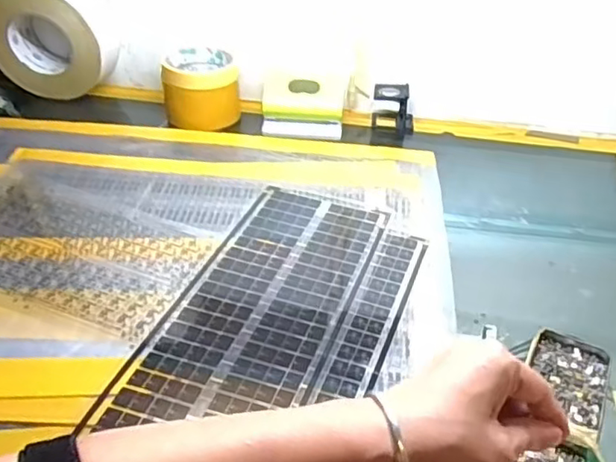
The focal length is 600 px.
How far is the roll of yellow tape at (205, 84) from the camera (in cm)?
73.5
